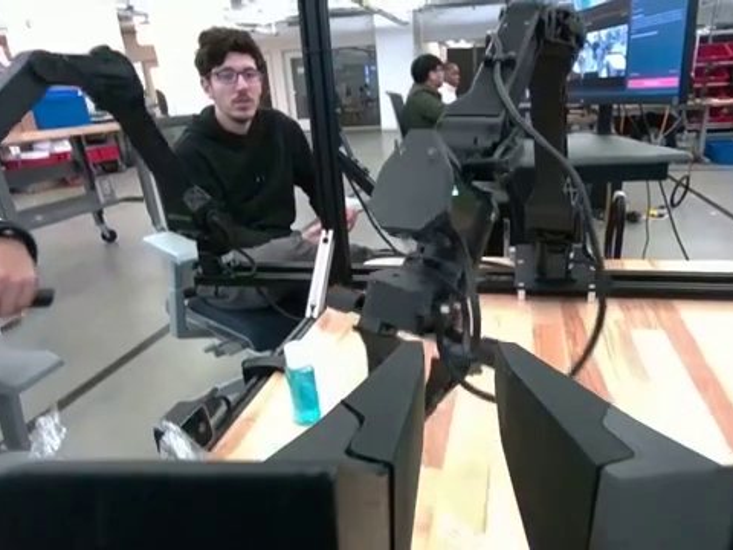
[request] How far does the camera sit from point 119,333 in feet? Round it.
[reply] 10 feet.
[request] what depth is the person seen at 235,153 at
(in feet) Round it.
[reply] 5 feet.
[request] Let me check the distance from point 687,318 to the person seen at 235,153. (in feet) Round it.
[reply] 5 feet.
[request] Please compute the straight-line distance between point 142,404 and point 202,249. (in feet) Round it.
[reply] 5 feet.
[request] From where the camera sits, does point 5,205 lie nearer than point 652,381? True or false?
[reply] False.
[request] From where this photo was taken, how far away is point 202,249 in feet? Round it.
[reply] 3 feet.
